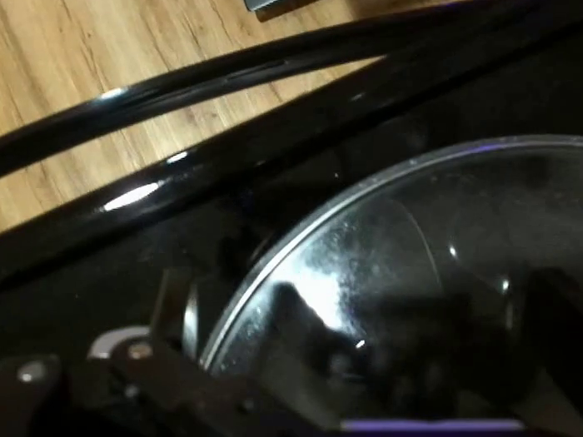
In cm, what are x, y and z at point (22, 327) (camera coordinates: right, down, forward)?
(-13.7, 5.5, 30.1)

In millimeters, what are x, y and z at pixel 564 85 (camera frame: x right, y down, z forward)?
(128, -63, 301)

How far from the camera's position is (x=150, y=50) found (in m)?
1.17

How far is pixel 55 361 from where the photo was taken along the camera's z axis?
0.11 meters

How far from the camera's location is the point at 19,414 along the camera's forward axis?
9.2 centimetres

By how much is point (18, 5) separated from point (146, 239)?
106.9 cm

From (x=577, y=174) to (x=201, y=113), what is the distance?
3.277 feet

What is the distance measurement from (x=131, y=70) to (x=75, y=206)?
3.104ft

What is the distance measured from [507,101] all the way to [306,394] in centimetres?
16.9

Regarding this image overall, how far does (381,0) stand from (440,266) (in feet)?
3.40

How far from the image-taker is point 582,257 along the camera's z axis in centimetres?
25.2

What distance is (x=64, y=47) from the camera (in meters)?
1.17

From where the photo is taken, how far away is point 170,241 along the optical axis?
30.1cm

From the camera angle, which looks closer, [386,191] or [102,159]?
[386,191]

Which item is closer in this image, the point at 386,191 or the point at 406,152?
the point at 386,191

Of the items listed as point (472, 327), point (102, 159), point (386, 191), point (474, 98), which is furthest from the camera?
point (102, 159)

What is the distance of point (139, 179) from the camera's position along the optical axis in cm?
29.5

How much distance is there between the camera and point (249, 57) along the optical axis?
1.207 feet

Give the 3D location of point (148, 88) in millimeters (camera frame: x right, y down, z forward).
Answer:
(-87, -79, 368)

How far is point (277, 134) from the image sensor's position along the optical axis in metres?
0.30

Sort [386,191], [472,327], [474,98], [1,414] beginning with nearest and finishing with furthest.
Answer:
[1,414] < [386,191] < [472,327] < [474,98]

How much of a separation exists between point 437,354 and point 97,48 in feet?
3.56

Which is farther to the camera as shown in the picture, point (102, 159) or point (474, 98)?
point (102, 159)
